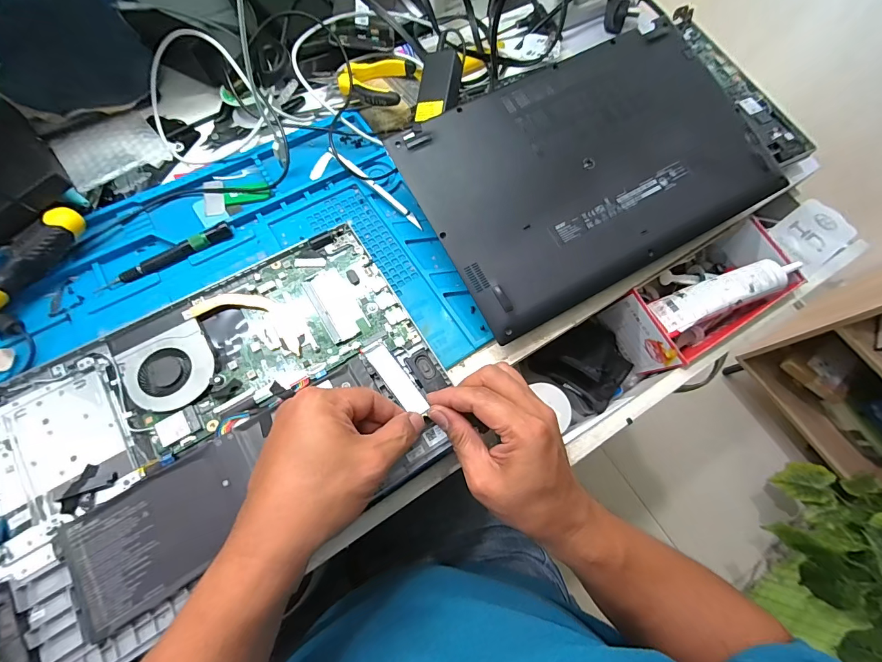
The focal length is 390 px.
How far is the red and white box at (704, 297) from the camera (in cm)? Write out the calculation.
Edges: (622, 354), (781, 249)
True size across the view: about 21.4 cm
Apparent size = sqrt((781 - 622)^2 + (354 - 249)^2) = 191 px
Distance from the camera = focal length * true size / apparent size = 390 * 21.4 / 191 = 43.7 cm
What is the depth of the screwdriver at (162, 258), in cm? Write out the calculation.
Edges: (107, 286), (231, 228)
True size across the view: about 13.2 cm
Apparent size = sqrt((231 - 107)^2 + (286 - 228)^2) = 137 px
Distance from the camera = focal length * true size / apparent size = 390 * 13.2 / 137 = 37.6 cm
